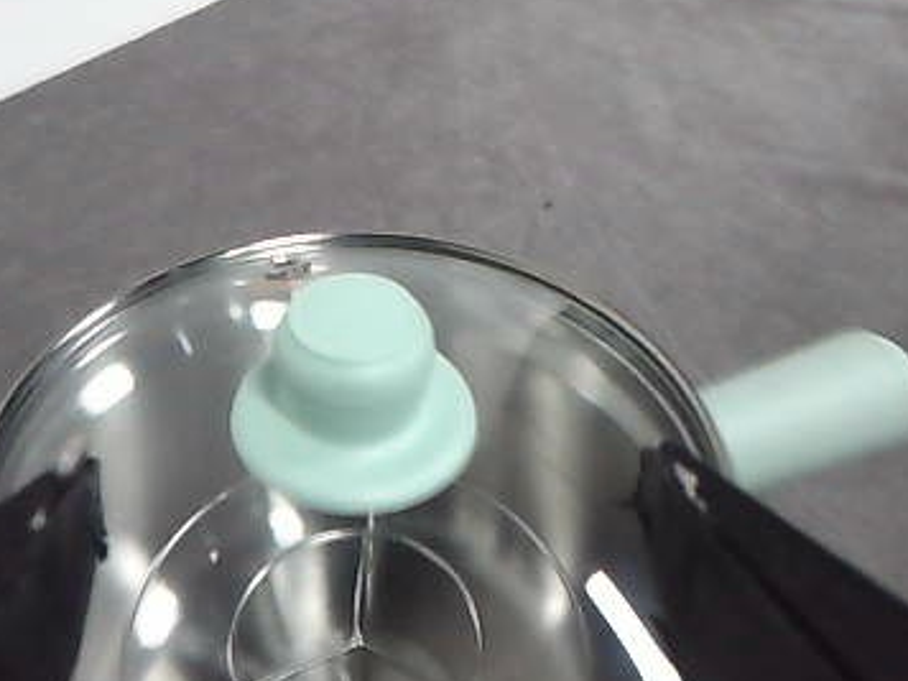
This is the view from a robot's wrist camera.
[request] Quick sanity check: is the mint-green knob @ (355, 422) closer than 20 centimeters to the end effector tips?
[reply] Yep
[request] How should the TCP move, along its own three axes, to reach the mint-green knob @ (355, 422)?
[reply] 0.4 centimeters to the left, 4.3 centimeters down and 8.5 centimeters forward
